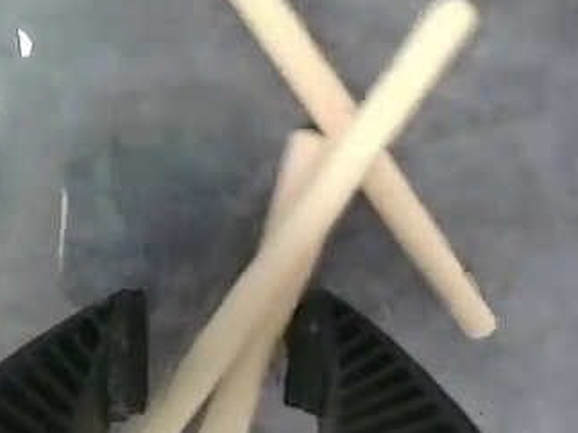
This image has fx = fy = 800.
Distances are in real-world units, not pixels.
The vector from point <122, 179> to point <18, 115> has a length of 17 mm.
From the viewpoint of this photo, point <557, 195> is 120 mm away.
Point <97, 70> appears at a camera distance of 109 mm.
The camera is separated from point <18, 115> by 110 mm.
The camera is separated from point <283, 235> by 113 mm.
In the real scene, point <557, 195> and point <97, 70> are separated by 67 mm, point to point.
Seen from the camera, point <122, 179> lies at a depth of 114 mm.
